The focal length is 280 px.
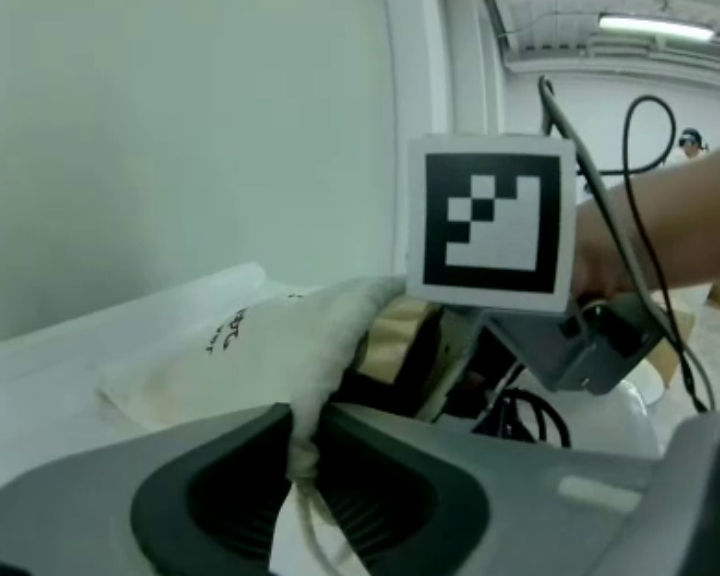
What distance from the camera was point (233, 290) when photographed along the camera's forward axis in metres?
0.386

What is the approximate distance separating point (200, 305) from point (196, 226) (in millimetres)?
191

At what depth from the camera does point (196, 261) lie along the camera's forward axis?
462mm

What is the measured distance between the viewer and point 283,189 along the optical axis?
24.09 inches

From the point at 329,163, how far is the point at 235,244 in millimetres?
376

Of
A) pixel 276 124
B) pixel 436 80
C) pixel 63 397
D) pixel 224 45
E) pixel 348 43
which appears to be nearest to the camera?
pixel 63 397

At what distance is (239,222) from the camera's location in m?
0.525

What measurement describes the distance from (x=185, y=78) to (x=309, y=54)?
14.72 inches

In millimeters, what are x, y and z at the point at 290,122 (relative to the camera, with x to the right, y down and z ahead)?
(-153, -395, 583)

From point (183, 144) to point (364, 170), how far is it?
2.029 feet

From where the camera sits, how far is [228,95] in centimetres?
42.8

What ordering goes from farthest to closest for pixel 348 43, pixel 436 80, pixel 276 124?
pixel 436 80 → pixel 348 43 → pixel 276 124

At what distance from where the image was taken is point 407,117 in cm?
97.3

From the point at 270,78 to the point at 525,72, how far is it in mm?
3979

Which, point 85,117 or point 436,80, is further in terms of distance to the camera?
point 436,80

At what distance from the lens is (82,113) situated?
0.751 feet

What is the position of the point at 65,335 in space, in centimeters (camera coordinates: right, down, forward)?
(-33.9, 6.3, 21.5)

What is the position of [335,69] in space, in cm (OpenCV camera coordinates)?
(-4.7, -62.7, 66.9)

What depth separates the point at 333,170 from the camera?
75.4 centimetres

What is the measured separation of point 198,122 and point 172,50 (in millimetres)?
141

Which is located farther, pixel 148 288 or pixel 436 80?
pixel 436 80

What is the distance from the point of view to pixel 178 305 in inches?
12.88

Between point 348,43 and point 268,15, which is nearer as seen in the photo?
point 268,15
